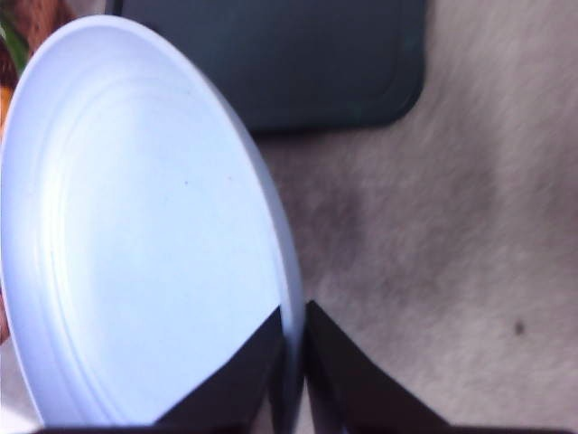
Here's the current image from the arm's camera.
Query: Tell me the distance between the camera and the surface at (306, 137). (in centimeters) No need to be exact.
Result: approx. 23 cm
Query: Which is the far one, the surface at (148, 241) or the surface at (84, 413)?
Result: the surface at (84, 413)
Query: Tell me if the surface at (17, 344) is nearer to the camera than 50 cm. Write 1 for yes and 0 for no.
Result: 1
